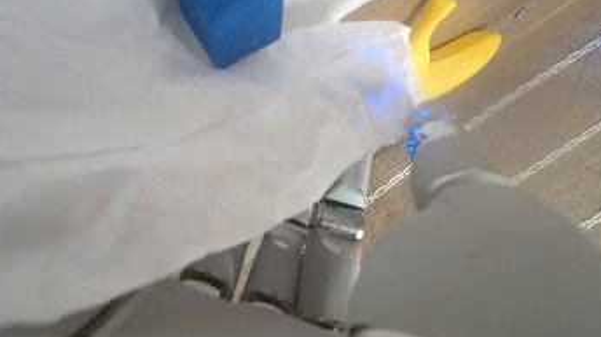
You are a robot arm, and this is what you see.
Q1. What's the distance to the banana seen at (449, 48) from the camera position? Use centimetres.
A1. 33.8 cm

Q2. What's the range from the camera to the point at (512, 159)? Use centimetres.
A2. 61.5 cm

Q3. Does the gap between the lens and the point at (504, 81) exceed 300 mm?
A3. Yes

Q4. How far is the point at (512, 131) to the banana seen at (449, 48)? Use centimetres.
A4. 35.3 cm

